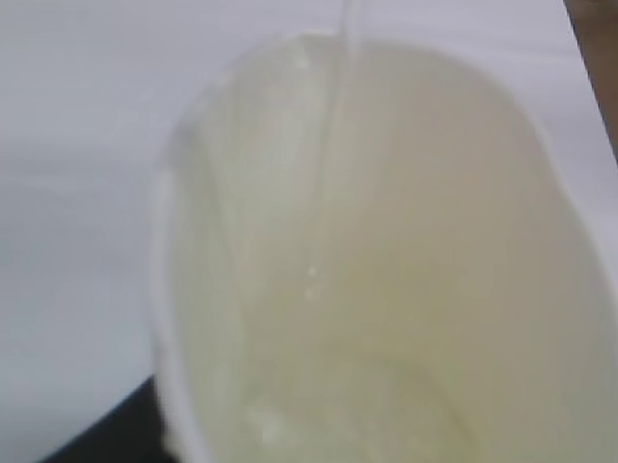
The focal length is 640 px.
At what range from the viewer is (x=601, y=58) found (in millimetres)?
1586

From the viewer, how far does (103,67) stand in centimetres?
33.0

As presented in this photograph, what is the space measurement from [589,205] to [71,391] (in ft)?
0.71

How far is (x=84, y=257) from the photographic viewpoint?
0.25 metres

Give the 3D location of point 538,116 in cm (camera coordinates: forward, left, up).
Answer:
(31.6, -11.5, 5.8)

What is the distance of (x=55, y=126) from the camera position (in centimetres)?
29.8

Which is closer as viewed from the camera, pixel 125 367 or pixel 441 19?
pixel 125 367

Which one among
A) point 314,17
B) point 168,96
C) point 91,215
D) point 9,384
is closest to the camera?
point 9,384

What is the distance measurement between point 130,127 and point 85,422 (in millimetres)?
141

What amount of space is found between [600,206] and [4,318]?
0.782ft

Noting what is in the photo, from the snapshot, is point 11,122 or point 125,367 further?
point 11,122

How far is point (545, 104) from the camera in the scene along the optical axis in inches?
12.73

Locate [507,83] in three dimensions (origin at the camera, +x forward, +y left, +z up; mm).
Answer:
(333, -105, 78)

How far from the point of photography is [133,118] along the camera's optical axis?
304 millimetres

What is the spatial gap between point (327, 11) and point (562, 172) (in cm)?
17.5

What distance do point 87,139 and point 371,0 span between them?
195mm

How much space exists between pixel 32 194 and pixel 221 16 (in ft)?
0.52

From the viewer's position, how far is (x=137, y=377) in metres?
0.22

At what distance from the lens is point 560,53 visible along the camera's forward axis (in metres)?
0.36

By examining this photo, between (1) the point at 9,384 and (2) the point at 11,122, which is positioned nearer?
(1) the point at 9,384

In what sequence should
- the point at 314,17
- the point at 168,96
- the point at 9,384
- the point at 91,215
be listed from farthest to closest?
the point at 314,17 > the point at 168,96 > the point at 91,215 > the point at 9,384

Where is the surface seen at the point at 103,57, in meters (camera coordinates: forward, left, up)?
(0.336, 0.106, 0.090)

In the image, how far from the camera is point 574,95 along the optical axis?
329 millimetres
